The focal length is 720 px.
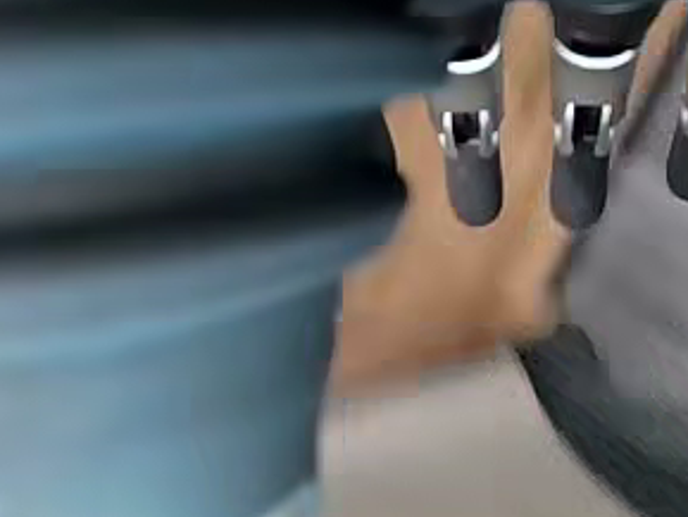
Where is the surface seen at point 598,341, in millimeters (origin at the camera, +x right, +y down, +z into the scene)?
(254, 83, 685)

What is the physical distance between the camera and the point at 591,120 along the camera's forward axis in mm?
143

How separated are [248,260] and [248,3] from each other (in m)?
0.019

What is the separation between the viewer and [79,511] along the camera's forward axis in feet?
0.232

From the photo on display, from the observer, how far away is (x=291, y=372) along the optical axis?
0.240ft

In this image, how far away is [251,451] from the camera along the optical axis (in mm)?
73

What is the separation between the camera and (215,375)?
68mm

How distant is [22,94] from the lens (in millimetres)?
52

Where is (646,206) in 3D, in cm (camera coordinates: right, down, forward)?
(28.6, -5.1, 65.0)

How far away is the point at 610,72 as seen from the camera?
0.421 feet

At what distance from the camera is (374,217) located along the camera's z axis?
0.066 m

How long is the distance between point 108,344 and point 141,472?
0.049 ft

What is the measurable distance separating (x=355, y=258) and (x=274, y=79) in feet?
0.060

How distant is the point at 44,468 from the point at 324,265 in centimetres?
3.1

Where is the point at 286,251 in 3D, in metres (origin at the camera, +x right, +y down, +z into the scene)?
(-0.005, 0.000, 0.062)

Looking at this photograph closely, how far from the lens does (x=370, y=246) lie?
0.067 meters
